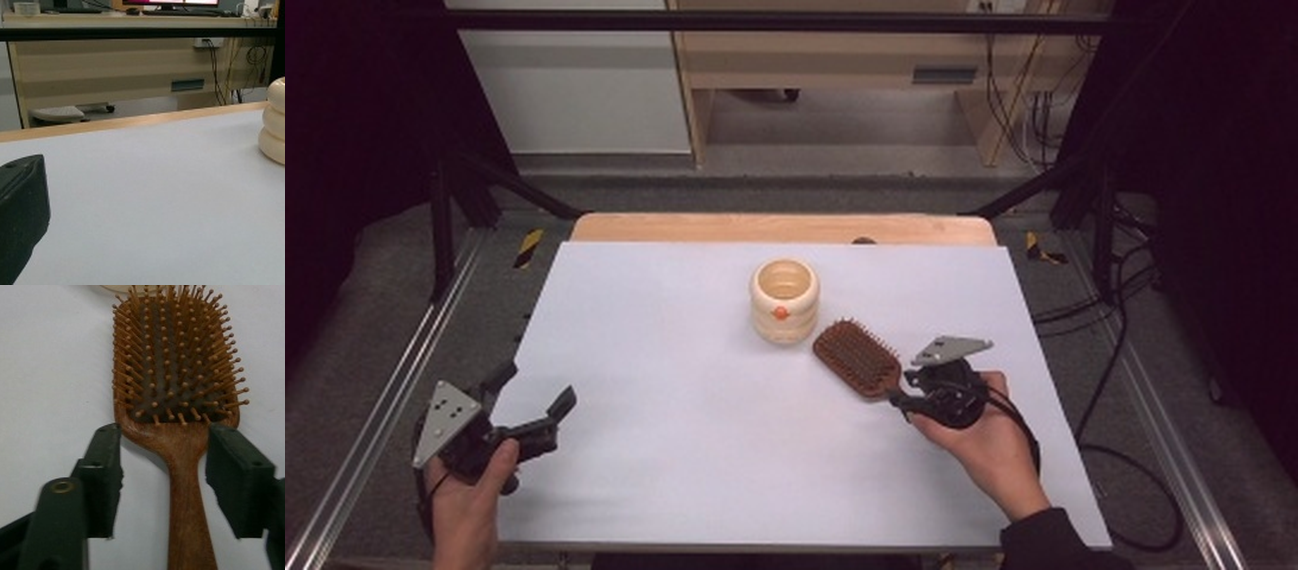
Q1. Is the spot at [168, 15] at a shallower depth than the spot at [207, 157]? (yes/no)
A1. No.

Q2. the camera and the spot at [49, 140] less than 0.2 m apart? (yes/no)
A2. No.

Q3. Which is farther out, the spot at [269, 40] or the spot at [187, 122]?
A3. The spot at [269, 40].

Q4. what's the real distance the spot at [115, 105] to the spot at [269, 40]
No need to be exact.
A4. Approx. 1.2 m.

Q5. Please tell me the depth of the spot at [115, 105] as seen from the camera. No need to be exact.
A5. Approx. 2.4 m.

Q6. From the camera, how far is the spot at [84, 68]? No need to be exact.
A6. Approx. 1.4 m.

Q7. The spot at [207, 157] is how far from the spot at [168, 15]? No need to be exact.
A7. Approx. 1.5 m.

